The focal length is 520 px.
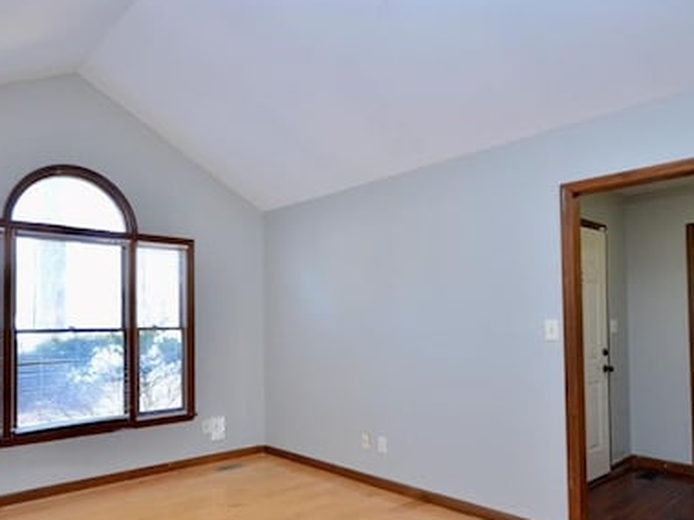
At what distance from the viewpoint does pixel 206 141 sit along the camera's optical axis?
4.52 metres

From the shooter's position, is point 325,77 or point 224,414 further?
point 224,414

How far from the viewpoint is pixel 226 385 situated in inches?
192

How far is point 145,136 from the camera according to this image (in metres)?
4.54

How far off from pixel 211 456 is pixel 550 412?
303 centimetres

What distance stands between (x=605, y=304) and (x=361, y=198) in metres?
2.34

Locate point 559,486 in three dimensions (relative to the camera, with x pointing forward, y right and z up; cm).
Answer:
(310, 124, -135)

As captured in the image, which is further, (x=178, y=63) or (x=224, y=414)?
(x=224, y=414)

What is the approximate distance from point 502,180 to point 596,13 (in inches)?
45.2

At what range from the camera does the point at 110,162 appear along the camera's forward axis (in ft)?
14.1

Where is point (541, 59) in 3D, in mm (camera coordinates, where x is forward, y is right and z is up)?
(2878, 976, 1013)

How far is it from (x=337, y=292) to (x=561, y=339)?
6.44 feet

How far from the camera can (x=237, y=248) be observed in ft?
16.9

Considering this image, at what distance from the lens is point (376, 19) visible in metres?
2.87

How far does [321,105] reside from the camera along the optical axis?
3.69 meters

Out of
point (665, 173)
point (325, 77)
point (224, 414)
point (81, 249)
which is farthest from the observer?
point (224, 414)

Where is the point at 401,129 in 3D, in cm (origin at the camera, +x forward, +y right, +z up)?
(368, 35, 87)

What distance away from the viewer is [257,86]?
370 cm

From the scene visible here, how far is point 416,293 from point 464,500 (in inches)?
58.6

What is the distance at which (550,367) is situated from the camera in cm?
320

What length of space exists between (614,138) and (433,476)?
2.47m

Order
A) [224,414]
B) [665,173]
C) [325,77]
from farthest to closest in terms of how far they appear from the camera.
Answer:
[224,414], [325,77], [665,173]

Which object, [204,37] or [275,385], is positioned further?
[275,385]
